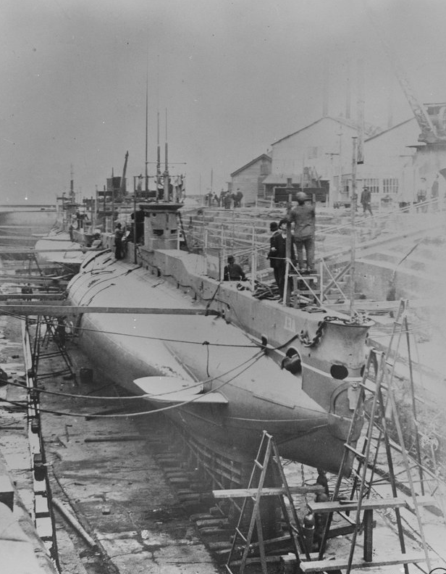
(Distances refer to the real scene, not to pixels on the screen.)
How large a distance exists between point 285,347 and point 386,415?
5593 mm

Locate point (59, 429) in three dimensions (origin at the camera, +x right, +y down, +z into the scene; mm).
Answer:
(-3978, 3451, 16641)

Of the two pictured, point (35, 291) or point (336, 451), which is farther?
point (35, 291)

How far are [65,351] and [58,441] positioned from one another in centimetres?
641

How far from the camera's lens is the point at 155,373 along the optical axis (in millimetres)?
14042

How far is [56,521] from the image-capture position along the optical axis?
1192cm

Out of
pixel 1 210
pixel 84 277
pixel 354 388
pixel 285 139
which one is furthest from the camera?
pixel 1 210

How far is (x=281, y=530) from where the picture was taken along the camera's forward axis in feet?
37.6

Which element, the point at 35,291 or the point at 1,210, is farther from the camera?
the point at 1,210

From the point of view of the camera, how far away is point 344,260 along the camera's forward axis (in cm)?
2559

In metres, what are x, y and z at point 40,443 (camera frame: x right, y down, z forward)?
(-3.61, 3.09, 13.60)

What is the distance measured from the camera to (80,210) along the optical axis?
55969 millimetres

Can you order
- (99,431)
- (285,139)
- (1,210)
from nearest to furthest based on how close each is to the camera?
(99,431), (285,139), (1,210)

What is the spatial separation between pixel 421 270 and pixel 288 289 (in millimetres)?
10548

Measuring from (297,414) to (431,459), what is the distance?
513cm

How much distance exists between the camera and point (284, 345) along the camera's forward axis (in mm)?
11962

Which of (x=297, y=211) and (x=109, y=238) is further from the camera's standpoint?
(x=109, y=238)

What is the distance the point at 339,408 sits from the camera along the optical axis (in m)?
10.5

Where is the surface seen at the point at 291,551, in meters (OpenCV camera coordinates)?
(1.10, 4.26, 11.08)

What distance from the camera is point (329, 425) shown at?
10.5 meters

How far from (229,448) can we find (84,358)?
1190cm

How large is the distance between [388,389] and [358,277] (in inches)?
595

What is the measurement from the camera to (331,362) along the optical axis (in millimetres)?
10605
